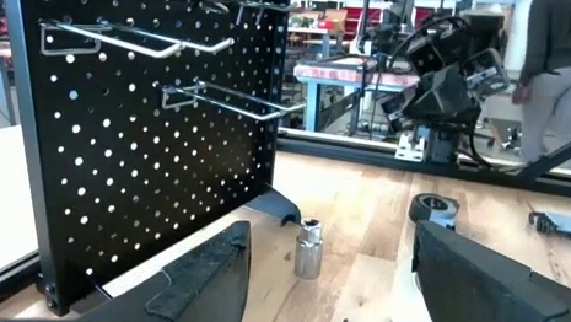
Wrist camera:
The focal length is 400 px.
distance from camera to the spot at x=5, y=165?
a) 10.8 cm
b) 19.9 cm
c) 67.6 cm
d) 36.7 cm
c
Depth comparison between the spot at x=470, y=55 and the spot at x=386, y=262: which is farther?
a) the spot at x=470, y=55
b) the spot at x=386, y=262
a
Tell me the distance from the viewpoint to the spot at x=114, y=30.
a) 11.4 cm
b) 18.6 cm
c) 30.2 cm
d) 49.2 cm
c
